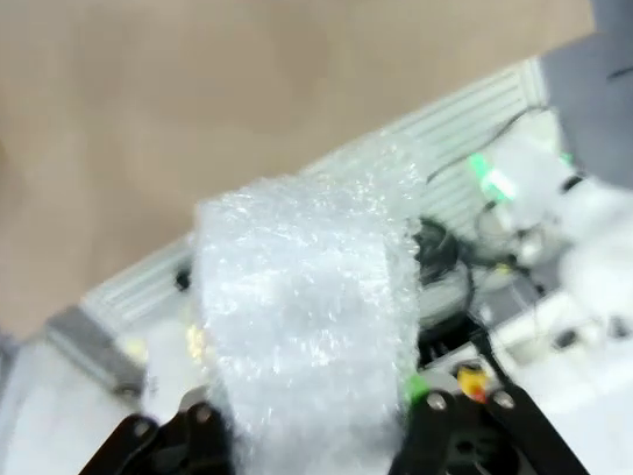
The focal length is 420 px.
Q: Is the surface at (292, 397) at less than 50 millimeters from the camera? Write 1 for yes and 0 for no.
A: 0
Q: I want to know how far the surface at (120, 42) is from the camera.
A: 440 millimeters
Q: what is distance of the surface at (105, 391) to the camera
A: 1876 millimeters
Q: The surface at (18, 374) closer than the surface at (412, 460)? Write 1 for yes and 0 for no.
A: 0
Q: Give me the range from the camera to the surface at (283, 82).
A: 515 millimeters
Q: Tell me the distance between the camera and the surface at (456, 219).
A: 861 millimeters
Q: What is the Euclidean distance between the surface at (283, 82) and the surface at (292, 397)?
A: 480 millimeters
